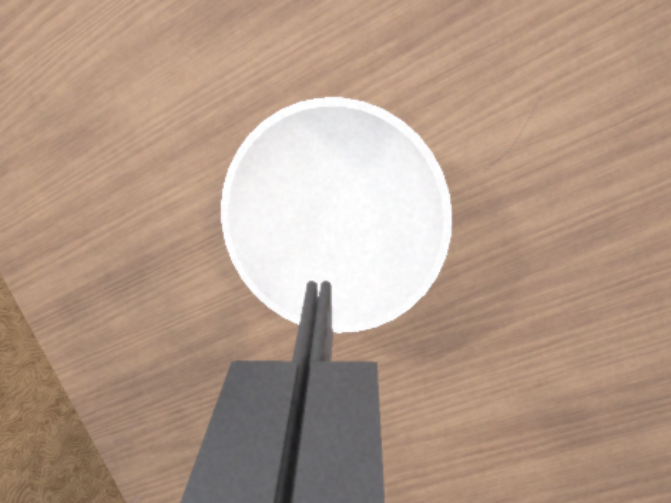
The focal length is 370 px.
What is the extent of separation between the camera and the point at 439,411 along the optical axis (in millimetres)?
197

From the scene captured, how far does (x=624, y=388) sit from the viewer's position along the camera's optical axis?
0.17 m

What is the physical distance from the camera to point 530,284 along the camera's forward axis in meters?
0.17

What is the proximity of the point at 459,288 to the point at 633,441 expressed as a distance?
110mm

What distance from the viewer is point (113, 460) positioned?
26.2 centimetres

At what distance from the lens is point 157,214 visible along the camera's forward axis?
0.21 meters

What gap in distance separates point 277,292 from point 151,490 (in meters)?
0.19

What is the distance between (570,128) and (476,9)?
6.6 centimetres

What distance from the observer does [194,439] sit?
0.24 meters

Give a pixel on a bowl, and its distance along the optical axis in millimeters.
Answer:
[336,211], 182 millimeters

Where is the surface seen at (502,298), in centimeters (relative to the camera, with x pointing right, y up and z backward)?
(8.1, -2.2, -17.6)

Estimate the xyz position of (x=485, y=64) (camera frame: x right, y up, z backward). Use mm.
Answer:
(67, 83, -153)

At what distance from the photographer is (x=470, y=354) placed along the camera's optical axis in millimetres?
186

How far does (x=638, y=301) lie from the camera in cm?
16.1
